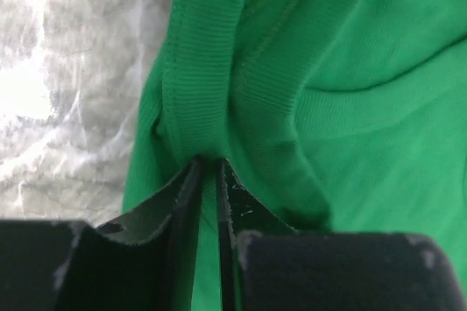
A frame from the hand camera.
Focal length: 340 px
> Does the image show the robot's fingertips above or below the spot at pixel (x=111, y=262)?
In the image, the robot's fingertips are above the spot at pixel (x=111, y=262).
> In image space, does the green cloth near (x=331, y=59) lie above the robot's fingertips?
Yes.
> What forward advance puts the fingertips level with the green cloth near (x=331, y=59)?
Roughly 1.5 in ahead of the tips.
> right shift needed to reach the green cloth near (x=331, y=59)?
yes
